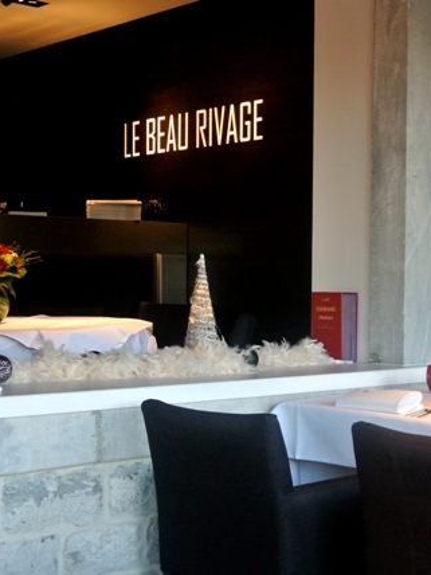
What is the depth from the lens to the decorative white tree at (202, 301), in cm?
350.0
